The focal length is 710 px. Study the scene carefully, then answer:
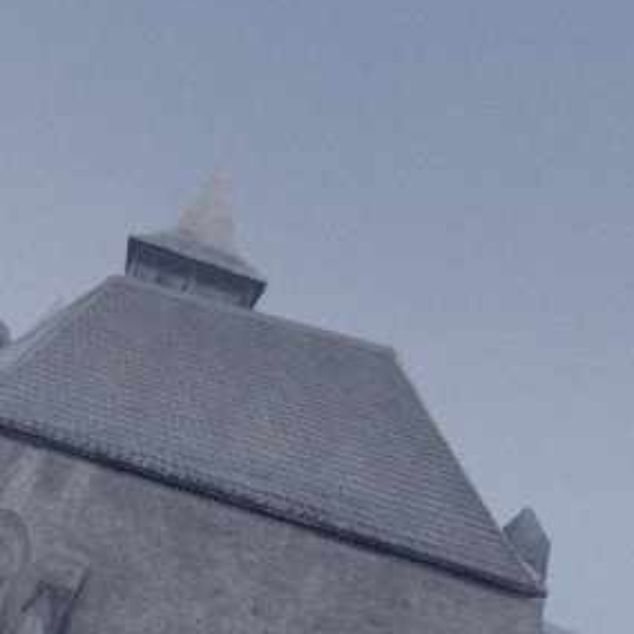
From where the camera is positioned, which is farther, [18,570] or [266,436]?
[266,436]

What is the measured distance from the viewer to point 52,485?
453 inches

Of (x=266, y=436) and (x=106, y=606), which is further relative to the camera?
(x=266, y=436)

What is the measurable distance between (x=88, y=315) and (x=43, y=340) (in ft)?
3.99

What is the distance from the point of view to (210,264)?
71.3 ft

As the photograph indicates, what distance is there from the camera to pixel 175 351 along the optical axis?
578 inches

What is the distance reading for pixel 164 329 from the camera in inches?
599

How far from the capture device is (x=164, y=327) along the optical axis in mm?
15275

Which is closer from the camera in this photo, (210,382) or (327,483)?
(327,483)

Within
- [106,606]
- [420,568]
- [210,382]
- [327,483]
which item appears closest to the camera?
[106,606]

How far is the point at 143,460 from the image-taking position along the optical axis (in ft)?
38.4

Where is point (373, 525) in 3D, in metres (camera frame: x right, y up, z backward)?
(0.85, -3.46, -11.84)

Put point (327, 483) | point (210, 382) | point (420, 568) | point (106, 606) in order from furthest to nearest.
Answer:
point (210, 382)
point (327, 483)
point (420, 568)
point (106, 606)

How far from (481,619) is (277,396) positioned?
538 centimetres

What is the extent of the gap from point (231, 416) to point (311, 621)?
4003 millimetres

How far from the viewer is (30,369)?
13.2m

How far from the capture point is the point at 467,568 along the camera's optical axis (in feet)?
37.9

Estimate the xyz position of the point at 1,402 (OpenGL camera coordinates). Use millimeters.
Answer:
(-5735, -1574, -12134)

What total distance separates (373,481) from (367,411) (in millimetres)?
1943

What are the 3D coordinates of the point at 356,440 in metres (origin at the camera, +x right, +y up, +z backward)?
(0.64, -2.39, -13.70)

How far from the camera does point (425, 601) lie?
1149cm

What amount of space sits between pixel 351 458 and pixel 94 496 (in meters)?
4.68

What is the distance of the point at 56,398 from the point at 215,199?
12908 millimetres
